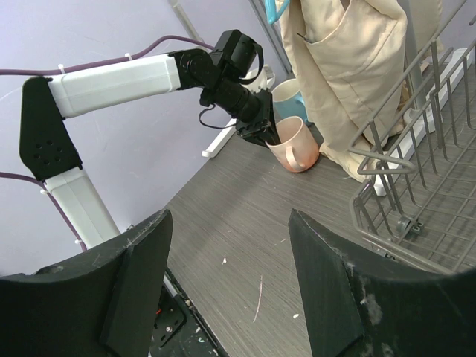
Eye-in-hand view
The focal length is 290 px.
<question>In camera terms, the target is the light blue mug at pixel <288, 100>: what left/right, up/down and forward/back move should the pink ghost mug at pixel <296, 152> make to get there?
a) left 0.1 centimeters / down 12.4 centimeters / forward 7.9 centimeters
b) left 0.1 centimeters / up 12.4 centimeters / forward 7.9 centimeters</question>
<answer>b) left 0.1 centimeters / up 12.4 centimeters / forward 7.9 centimeters</answer>
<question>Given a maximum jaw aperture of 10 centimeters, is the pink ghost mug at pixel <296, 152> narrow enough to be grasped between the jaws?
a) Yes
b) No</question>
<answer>a) Yes</answer>
